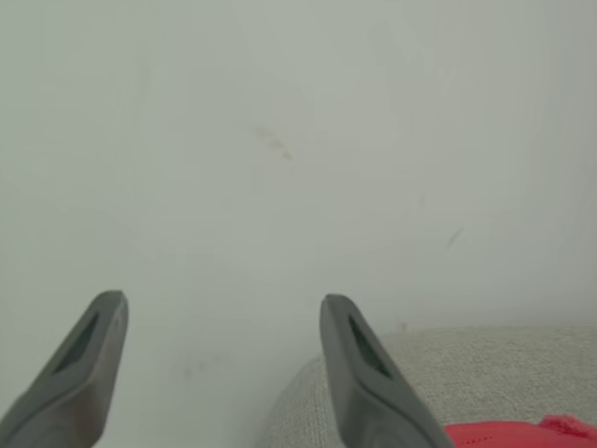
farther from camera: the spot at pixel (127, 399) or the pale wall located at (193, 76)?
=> the spot at pixel (127, 399)
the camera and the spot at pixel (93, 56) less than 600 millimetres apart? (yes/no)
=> yes
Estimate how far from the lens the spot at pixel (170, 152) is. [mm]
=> 396 millimetres
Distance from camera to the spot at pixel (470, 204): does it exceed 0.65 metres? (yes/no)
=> no
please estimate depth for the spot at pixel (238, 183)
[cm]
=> 41.1 centimetres
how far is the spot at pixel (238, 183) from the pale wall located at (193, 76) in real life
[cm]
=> 8.9 centimetres
